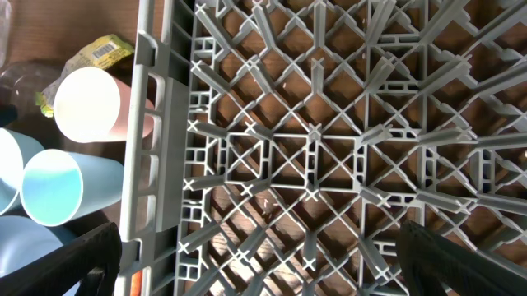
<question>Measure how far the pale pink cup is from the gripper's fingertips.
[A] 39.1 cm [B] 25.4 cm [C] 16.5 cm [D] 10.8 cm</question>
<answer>[B] 25.4 cm</answer>
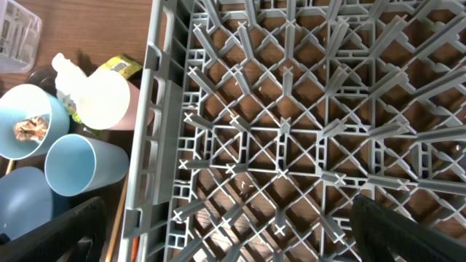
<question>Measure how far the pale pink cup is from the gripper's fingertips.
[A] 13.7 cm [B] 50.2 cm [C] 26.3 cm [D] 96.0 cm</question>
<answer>[C] 26.3 cm</answer>
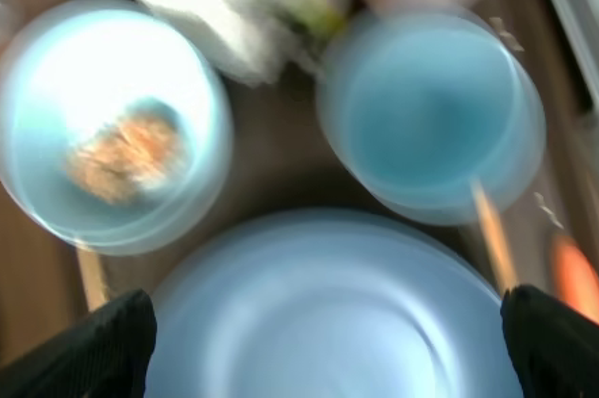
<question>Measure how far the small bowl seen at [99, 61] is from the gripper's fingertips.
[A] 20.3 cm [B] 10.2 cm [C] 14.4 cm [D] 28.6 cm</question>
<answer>[A] 20.3 cm</answer>
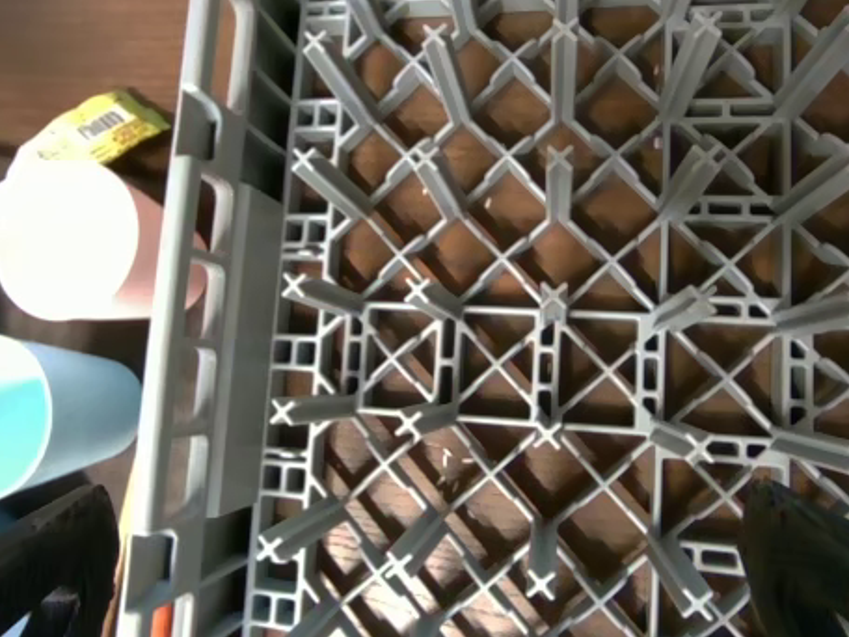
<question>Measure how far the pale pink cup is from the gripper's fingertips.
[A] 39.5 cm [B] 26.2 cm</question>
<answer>[B] 26.2 cm</answer>
